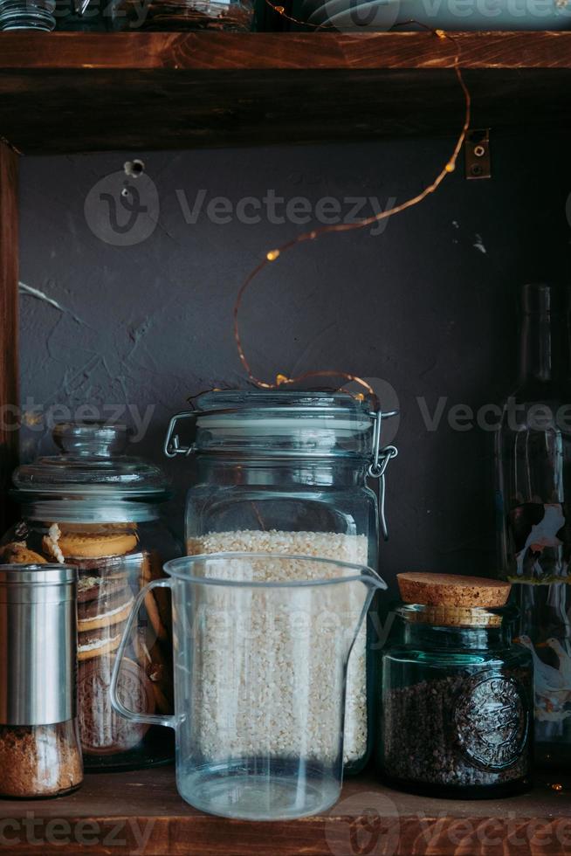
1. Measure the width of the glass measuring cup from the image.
Around 14.2 cm.
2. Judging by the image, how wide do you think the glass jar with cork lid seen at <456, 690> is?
Around 8.3 cm.
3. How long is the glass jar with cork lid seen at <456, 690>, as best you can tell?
Around 12.4 cm.
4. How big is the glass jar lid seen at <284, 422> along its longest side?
Around 10.5 cm.
